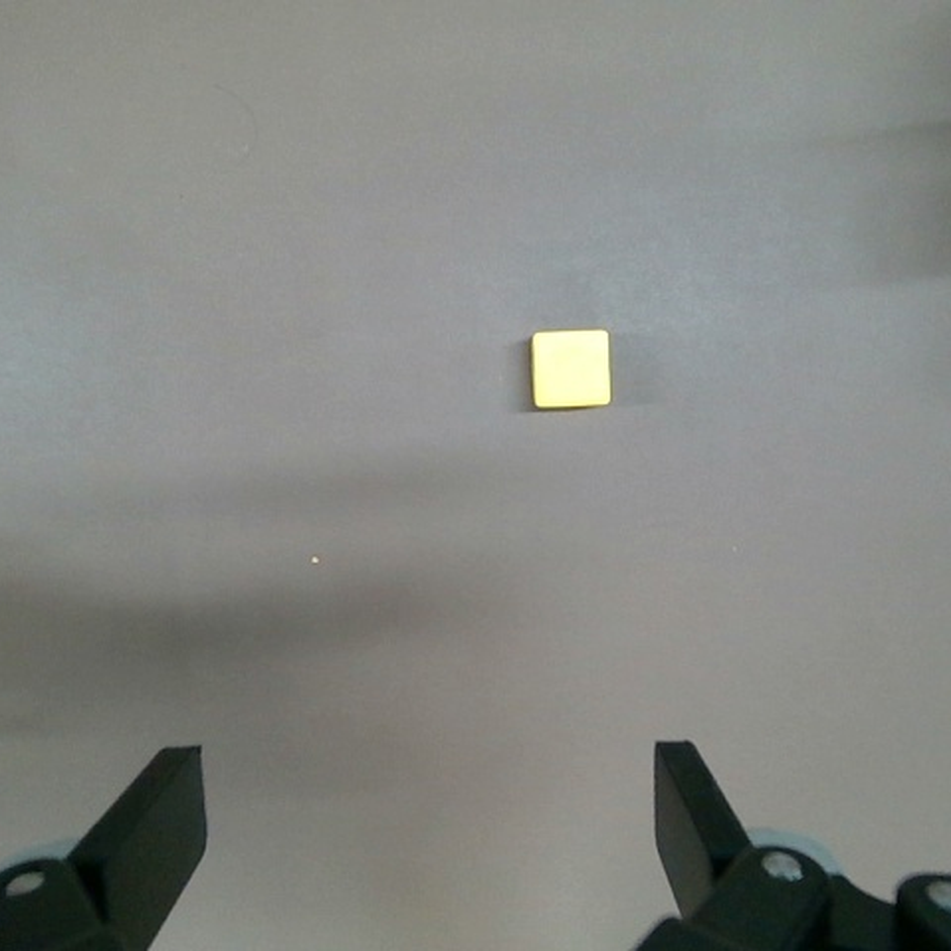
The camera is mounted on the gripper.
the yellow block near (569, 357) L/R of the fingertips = Right.
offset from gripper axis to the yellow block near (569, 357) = 3 inches to the right, 4 inches up.
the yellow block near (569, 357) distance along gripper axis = 14 inches.
